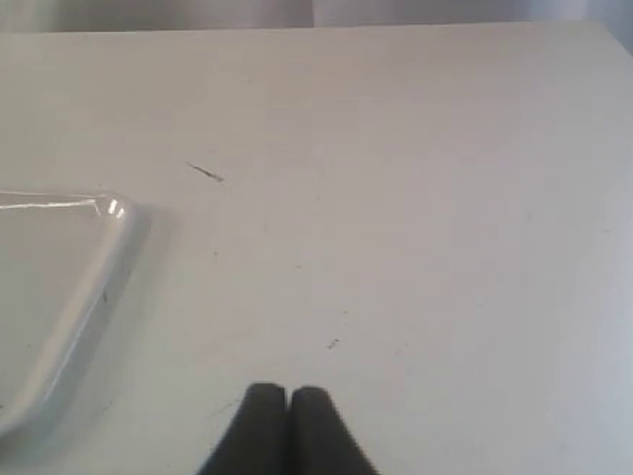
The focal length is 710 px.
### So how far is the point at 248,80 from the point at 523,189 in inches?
10.1 in

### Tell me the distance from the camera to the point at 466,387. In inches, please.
12.5 in

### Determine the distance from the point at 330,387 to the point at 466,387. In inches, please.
2.4 in

